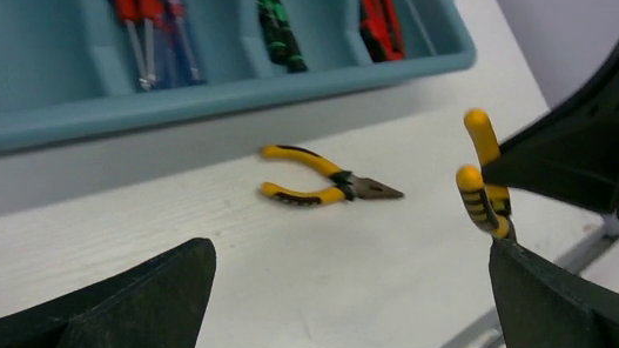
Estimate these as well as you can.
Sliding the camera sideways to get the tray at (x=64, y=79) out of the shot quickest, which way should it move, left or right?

Right

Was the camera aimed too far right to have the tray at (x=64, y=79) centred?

Yes

